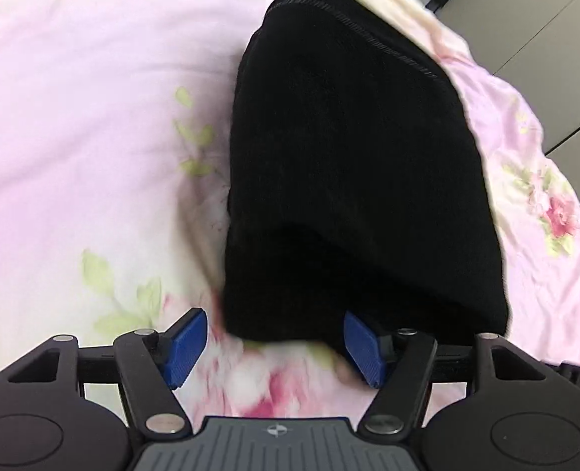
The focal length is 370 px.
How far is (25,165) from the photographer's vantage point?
17.6 centimetres

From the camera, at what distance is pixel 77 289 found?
16.5 cm

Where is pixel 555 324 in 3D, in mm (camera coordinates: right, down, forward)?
(349, 118, 383)

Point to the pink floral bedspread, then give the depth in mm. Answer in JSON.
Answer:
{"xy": [25, 94], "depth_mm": 193}

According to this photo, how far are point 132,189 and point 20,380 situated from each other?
15.2 cm

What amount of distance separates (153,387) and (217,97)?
0.24 m

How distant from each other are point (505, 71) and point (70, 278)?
1725 mm

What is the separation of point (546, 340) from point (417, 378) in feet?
1.35

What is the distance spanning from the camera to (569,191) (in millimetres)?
500

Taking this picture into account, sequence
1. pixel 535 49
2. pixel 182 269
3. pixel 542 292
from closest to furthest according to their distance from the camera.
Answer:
pixel 182 269 < pixel 542 292 < pixel 535 49

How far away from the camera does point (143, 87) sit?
9.39 inches

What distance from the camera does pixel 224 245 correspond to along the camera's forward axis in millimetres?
209

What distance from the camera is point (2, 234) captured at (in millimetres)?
154

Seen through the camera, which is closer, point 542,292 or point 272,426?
point 272,426

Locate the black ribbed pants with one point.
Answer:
(354,154)

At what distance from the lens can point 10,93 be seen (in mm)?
188

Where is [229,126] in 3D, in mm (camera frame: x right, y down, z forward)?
(-44, -80, 259)

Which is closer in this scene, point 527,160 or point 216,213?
point 216,213

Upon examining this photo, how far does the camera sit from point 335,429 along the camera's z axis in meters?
0.06
